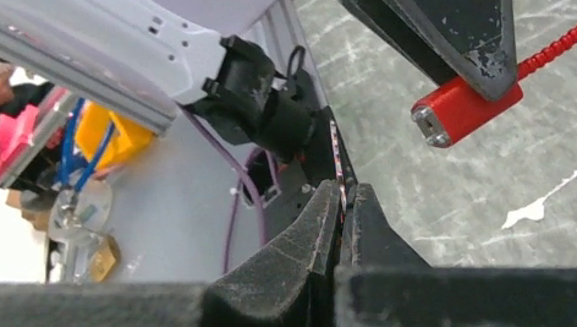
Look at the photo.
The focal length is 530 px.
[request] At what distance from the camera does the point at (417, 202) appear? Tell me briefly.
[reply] From the lens, the point at (417, 202) is about 0.456m away.
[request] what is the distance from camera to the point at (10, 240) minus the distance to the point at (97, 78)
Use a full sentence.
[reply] The range offset of the point at (10, 240) beyond the point at (97, 78) is 2.097m.
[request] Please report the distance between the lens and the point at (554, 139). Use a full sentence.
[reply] Seen from the camera, the point at (554, 139) lies at a depth of 0.379m.
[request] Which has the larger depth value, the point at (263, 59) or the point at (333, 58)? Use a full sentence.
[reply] When the point at (263, 59) and the point at (333, 58) are compared by camera distance, the farther is the point at (333, 58).
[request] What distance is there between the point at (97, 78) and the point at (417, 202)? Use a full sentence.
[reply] Going straight from the point at (97, 78) to the point at (417, 202) covers 0.572m.
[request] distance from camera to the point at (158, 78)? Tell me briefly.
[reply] The point at (158, 78) appears at a camera distance of 0.491m.
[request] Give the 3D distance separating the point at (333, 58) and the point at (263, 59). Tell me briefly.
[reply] The point at (333, 58) and the point at (263, 59) are 0.142m apart.
